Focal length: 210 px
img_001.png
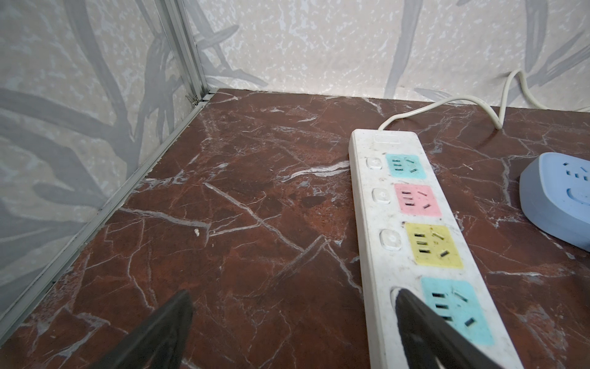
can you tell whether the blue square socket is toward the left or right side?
Right.
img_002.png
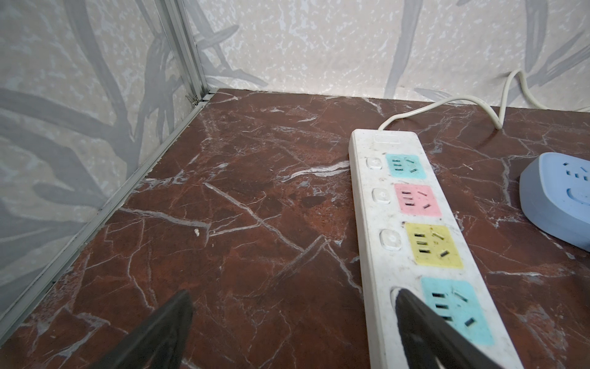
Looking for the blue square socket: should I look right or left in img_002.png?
Right.
